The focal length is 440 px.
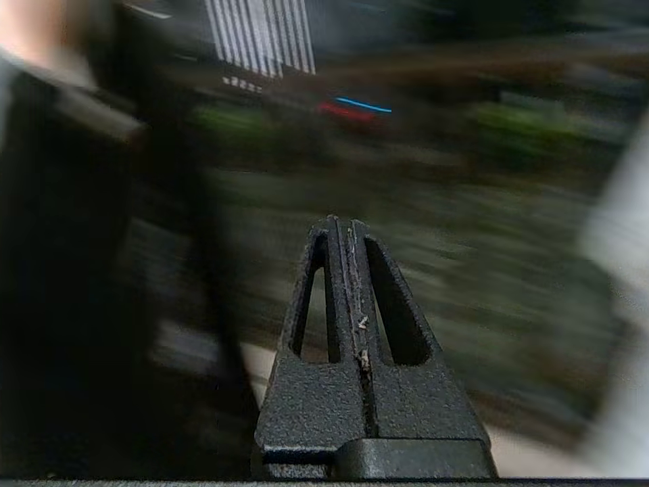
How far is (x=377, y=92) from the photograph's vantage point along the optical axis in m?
0.771

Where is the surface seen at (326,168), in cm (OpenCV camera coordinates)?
(0.1, -15.8, 91.9)

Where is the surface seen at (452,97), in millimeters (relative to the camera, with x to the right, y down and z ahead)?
(206, -237, 715)

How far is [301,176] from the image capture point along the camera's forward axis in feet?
3.177

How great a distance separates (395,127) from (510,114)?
19.1 centimetres

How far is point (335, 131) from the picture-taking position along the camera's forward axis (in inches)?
33.82

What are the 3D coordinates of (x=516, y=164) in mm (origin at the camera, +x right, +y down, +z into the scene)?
(313, -128, 725)

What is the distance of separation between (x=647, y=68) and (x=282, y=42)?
0.589m

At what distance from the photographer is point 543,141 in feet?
2.252

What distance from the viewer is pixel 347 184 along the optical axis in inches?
35.94

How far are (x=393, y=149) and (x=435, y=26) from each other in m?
0.215

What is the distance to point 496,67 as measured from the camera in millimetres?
661

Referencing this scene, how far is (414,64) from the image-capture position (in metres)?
0.719

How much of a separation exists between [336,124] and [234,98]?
0.258m

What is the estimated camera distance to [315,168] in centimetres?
93.5

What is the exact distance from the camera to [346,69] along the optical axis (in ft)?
2.567

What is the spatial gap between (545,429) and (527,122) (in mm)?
674

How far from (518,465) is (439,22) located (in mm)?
886
